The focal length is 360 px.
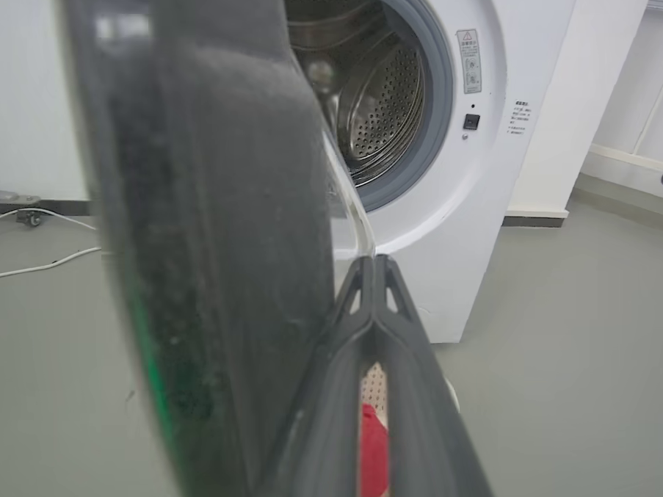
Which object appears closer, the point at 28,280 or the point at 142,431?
the point at 142,431

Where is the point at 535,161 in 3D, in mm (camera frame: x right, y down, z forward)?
(696, -301, 1156)

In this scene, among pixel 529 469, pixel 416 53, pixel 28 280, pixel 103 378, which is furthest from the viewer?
pixel 28 280

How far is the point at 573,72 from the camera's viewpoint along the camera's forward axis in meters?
1.011

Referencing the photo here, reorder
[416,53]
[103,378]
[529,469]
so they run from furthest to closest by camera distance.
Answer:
1. [103,378]
2. [529,469]
3. [416,53]

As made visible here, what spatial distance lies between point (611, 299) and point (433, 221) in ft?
2.440

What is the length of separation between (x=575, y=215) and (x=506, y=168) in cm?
114.3

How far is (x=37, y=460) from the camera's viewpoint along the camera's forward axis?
1.881 feet

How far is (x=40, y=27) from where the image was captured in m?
0.906

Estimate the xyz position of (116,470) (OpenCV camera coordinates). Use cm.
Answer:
(-31.4, 32.7, 56.4)

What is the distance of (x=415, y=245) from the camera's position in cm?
60.4

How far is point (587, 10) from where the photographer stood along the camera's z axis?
920mm

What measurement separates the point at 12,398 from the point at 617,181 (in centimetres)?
228.2

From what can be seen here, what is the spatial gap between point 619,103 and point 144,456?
7.157 ft

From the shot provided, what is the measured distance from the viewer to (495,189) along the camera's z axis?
55.4cm

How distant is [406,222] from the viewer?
597 millimetres

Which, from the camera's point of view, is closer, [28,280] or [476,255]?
[476,255]

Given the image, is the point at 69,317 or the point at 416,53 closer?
the point at 416,53

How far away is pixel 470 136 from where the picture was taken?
52.4 centimetres

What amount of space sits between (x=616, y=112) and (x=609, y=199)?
42.7 cm

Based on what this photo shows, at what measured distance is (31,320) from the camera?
814mm

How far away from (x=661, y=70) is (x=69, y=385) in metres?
2.330

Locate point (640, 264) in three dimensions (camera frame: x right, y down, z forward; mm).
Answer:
(1061, 57, 1104)
